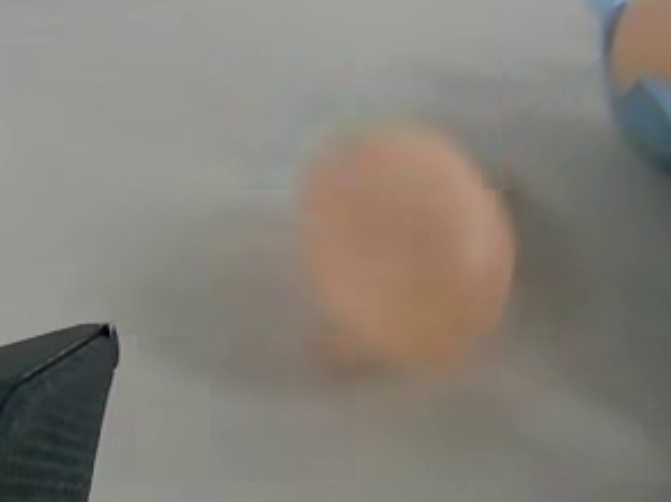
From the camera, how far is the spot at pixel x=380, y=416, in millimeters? 167 mm
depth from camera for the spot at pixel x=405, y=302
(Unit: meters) 0.16 m
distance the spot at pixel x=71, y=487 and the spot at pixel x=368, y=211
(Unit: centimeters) 9 cm
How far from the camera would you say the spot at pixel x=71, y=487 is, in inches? 3 in
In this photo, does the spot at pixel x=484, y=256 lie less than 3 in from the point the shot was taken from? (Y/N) N
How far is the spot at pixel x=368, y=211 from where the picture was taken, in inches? 6 in
